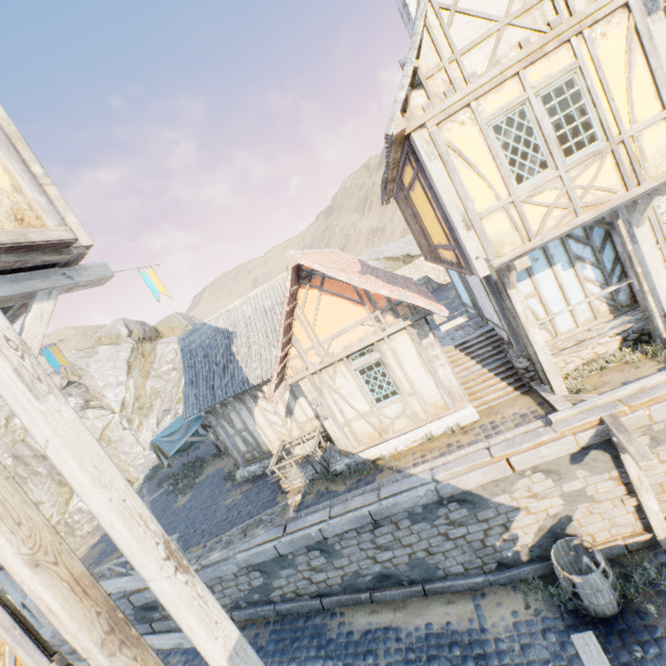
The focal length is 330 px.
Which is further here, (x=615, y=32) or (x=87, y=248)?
(x=615, y=32)

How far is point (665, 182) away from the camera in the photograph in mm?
5887

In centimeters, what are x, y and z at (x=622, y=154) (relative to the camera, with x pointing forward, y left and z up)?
(584, -508, 313)

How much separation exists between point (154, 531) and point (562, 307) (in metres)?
9.68

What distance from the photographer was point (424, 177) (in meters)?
6.64

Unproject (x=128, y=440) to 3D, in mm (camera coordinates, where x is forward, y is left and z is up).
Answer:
(29250, 17961, -9461)

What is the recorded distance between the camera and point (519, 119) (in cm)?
591

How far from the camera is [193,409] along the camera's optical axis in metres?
13.0

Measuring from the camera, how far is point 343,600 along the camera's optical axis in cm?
909

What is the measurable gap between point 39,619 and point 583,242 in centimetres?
1204

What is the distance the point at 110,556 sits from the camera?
45.1 ft

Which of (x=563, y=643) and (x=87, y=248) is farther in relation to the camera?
(x=563, y=643)

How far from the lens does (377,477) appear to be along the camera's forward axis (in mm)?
9289

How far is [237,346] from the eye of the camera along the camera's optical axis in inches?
531

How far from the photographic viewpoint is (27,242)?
110 inches

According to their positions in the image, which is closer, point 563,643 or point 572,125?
point 572,125

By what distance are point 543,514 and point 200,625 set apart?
25.7 ft

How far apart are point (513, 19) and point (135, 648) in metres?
9.41

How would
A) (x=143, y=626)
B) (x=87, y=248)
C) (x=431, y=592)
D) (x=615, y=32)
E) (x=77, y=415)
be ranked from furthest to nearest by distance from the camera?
1. (x=143, y=626)
2. (x=431, y=592)
3. (x=615, y=32)
4. (x=87, y=248)
5. (x=77, y=415)

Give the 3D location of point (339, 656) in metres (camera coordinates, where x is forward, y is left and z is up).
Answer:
(8.04, -0.16, -7.80)

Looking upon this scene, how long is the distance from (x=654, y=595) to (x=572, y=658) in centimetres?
210

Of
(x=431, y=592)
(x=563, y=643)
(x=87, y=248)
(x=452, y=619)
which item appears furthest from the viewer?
(x=431, y=592)

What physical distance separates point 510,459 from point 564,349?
351 centimetres
